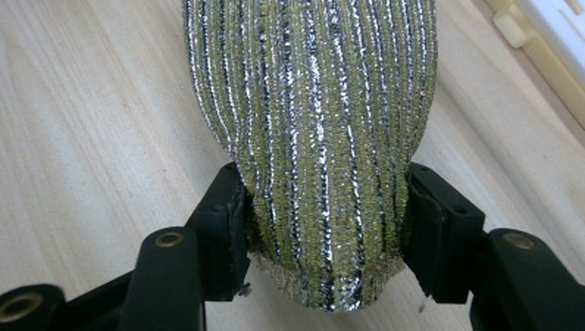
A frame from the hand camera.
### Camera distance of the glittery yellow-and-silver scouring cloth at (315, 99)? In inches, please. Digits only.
2.9

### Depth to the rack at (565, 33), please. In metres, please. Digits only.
0.136

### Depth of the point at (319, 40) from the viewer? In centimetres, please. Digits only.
7.2

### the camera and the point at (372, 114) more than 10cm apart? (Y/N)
N

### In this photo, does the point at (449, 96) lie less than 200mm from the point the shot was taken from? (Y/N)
Y

